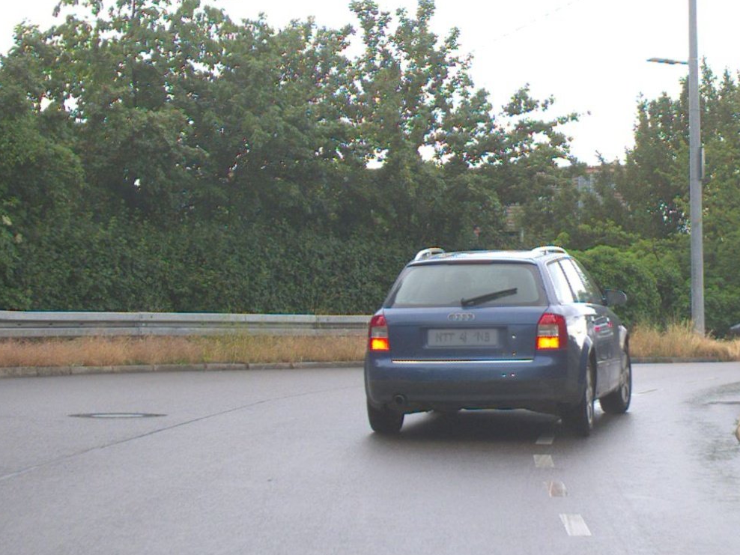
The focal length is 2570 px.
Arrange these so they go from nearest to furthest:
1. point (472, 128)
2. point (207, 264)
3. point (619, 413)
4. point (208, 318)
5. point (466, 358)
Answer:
point (466, 358) → point (619, 413) → point (208, 318) → point (207, 264) → point (472, 128)

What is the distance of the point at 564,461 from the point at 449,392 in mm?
1648

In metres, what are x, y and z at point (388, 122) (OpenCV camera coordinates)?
(0.28, -2.40, 39.87)

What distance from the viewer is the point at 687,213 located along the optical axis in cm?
5340

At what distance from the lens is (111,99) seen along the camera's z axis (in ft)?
135

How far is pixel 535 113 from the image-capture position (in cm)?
4403

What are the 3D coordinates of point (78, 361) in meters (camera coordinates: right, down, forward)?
(-3.55, 1.01, 31.34)

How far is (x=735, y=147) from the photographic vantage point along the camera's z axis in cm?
4749

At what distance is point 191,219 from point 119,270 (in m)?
2.31

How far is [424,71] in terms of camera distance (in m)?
42.4

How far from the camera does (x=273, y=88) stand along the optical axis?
39742mm

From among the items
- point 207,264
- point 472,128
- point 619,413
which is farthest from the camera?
point 472,128

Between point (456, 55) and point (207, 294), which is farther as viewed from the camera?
point (456, 55)

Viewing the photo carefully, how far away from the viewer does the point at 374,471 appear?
1645 cm

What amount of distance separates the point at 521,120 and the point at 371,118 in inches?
182

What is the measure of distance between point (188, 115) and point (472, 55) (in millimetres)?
7204

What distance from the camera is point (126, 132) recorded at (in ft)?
132

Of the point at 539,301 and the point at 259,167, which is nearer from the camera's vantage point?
the point at 539,301

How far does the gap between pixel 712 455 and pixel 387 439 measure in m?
2.66

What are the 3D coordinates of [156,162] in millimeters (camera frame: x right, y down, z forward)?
(-3183, -1706, 38359)

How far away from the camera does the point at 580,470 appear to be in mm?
16538

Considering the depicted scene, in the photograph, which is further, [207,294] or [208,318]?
[207,294]

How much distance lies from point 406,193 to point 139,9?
5.54 metres
